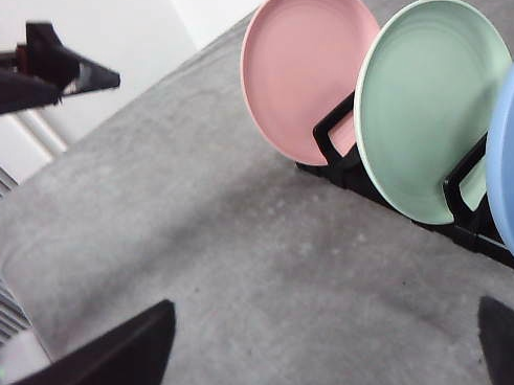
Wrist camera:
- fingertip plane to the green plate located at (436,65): 13.8 inches
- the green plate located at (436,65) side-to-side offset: right: 4.0 inches
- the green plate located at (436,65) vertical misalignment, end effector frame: up: 1.2 inches
